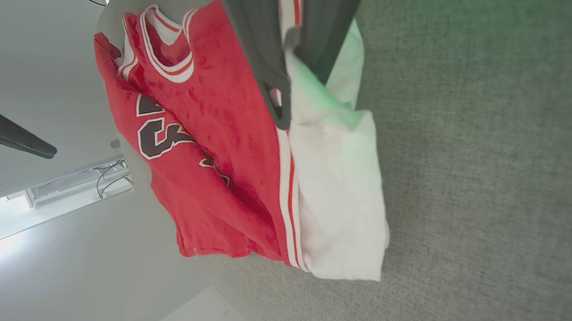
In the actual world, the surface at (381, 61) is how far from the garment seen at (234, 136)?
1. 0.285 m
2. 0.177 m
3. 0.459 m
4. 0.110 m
4
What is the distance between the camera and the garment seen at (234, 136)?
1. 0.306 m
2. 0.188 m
2
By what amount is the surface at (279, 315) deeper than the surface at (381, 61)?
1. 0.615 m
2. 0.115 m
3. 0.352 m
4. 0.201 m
2
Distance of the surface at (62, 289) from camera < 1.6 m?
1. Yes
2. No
1
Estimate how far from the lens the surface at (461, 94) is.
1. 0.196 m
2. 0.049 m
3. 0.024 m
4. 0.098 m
4
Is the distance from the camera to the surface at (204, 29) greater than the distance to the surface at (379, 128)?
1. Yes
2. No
1
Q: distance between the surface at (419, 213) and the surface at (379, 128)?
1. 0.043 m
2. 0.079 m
1
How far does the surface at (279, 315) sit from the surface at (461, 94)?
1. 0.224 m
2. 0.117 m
1
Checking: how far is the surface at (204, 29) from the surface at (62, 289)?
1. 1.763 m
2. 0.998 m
2
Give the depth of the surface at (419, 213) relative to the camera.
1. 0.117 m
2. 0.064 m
1
